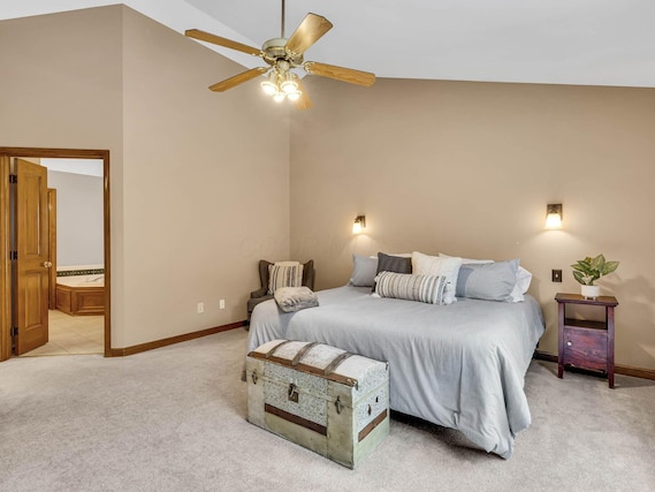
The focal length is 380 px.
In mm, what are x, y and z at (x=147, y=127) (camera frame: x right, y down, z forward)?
(-1838, -1211, 3851)

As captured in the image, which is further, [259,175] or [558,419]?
[259,175]

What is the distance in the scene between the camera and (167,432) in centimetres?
230

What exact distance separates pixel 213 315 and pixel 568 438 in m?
3.62

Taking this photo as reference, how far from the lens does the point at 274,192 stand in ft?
17.4

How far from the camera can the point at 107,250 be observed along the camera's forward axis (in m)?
3.69

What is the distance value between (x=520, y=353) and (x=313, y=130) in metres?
3.79

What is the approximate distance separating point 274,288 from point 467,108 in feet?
9.75

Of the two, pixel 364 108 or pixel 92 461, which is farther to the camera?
pixel 364 108

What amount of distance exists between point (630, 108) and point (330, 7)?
267 centimetres

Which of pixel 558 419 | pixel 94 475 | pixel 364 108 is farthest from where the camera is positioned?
pixel 364 108

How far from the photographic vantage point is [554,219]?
362 cm

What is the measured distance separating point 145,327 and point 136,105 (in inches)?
88.4

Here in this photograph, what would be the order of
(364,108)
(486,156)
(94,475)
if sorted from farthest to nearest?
1. (364,108)
2. (486,156)
3. (94,475)

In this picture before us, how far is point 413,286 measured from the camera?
3217 millimetres

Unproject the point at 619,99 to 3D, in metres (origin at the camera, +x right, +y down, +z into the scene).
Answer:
(2.51, -1.26, 3.43)

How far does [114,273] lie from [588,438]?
3.97m

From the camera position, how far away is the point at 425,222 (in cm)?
435

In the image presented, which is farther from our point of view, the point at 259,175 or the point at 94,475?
the point at 259,175

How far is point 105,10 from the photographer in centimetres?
358

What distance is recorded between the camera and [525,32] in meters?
2.79

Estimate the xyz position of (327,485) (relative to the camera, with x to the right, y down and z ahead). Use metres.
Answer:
(0.00, 1.15, 1.85)

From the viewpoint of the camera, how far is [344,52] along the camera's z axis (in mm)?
3722
